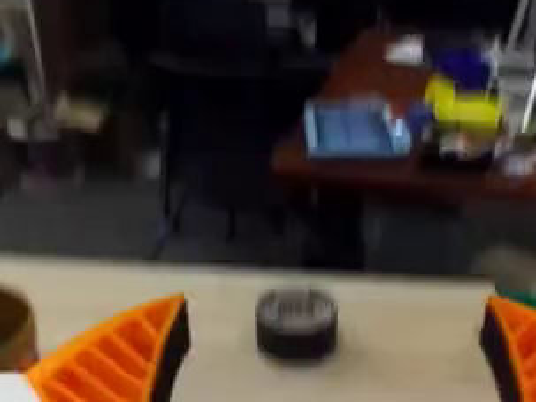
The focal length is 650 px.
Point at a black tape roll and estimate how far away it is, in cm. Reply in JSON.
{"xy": [298, 310], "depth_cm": 66.6}
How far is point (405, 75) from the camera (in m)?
2.136
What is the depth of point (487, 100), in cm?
175.5
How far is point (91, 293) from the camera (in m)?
0.766
